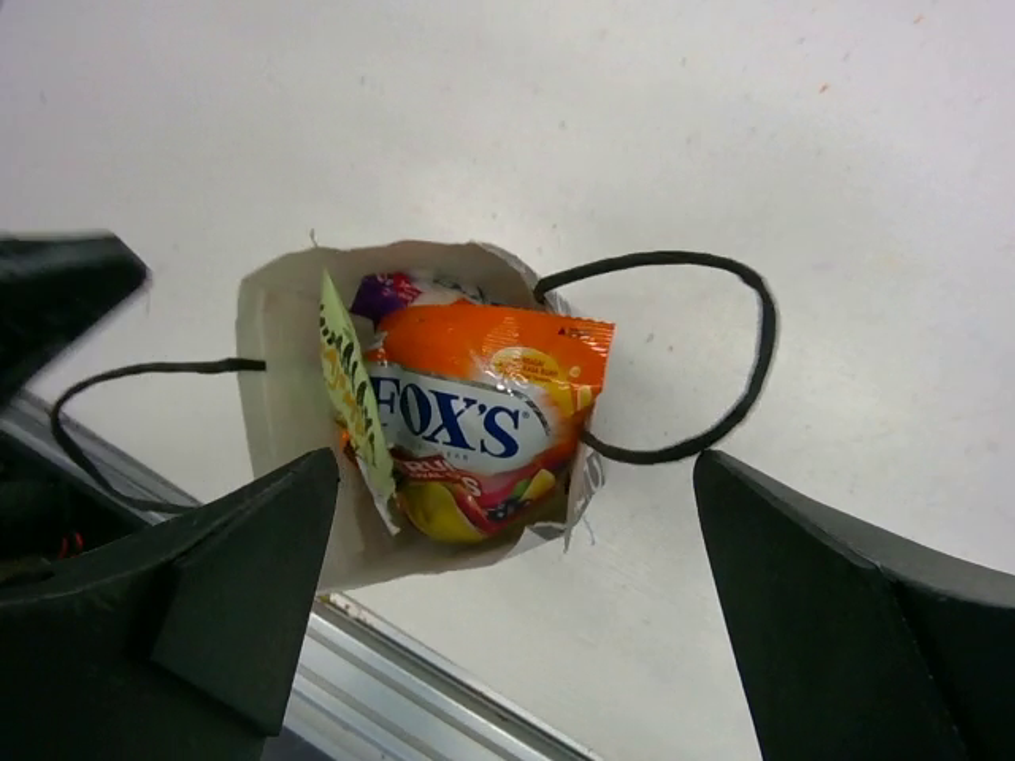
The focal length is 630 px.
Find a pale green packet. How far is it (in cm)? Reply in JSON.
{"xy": [343, 365], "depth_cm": 23.4}
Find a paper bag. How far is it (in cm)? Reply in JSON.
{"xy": [287, 405], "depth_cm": 25.3}
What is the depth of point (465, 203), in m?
0.44
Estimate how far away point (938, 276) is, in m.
0.38
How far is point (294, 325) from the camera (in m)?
0.25
